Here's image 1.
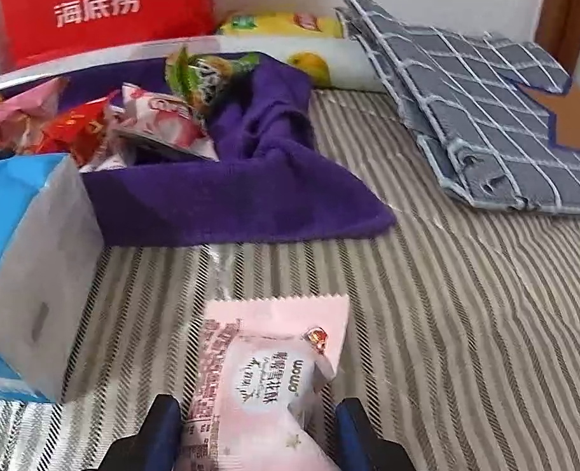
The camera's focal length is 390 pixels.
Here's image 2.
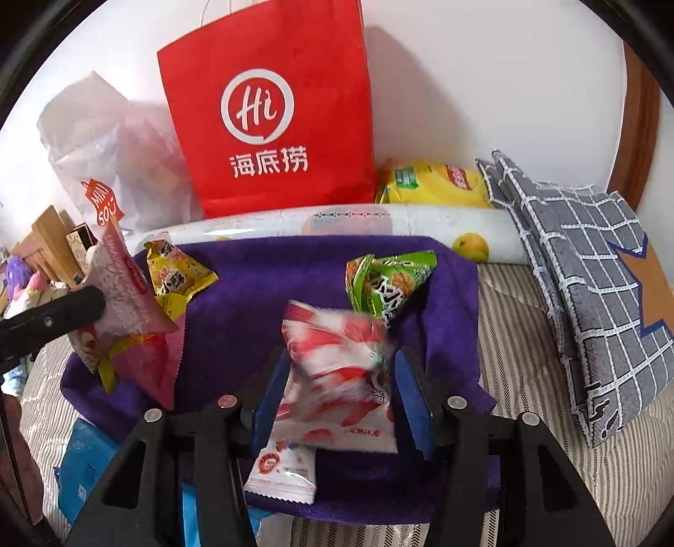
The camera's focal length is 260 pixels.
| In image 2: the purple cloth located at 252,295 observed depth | 0.225 m. |
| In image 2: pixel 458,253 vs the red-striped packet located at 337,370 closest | The red-striped packet located at 337,370. |
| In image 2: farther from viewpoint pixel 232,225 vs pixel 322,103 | Pixel 232,225. |
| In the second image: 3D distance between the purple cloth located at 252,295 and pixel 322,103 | 0.187 m. |
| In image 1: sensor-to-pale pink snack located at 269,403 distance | 0.099 m. |
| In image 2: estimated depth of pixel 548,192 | 0.223 m. |
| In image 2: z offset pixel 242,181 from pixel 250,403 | 0.191 m. |
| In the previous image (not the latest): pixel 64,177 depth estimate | 0.129 m. |
